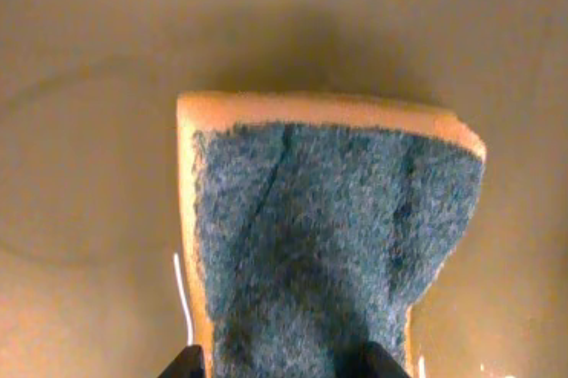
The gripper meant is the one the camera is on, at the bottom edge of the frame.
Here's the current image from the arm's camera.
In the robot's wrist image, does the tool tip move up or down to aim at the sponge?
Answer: up
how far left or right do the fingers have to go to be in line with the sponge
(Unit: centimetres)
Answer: right by 0.8 centimetres
